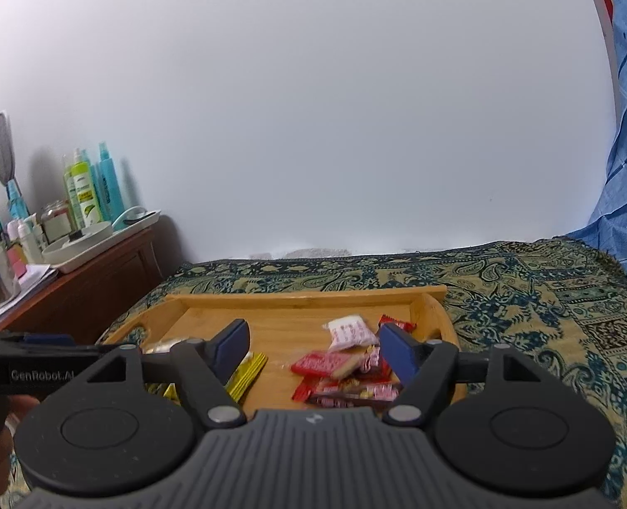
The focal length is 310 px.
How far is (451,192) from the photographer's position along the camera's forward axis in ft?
1.65

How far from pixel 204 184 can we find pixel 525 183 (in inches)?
24.65

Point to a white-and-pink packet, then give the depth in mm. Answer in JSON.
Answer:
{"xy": [351, 332], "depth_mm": 270}

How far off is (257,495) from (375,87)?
1.776ft

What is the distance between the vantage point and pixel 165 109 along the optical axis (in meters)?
0.55

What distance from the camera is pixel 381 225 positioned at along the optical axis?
0.56m

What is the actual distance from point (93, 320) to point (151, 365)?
0.49 m

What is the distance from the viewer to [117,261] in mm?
492

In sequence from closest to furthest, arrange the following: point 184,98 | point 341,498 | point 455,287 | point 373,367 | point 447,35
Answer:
point 341,498 < point 373,367 < point 455,287 < point 447,35 < point 184,98

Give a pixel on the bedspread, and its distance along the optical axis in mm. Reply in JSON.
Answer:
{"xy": [547, 310], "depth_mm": 271}

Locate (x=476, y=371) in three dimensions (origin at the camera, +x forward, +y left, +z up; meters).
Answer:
(0.080, -0.049, -0.036)

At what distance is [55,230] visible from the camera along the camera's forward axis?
0.55 metres

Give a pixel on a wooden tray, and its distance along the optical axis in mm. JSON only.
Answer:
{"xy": [302, 299], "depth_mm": 357}

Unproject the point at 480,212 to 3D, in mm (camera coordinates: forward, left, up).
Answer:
(503, -304, 76)

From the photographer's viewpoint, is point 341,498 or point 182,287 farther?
point 182,287

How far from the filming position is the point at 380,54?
0.43 meters

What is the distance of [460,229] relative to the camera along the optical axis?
0.52m

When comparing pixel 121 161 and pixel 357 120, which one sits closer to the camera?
pixel 357 120

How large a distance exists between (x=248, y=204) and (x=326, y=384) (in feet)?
1.46

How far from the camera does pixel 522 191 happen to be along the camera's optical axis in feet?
1.53
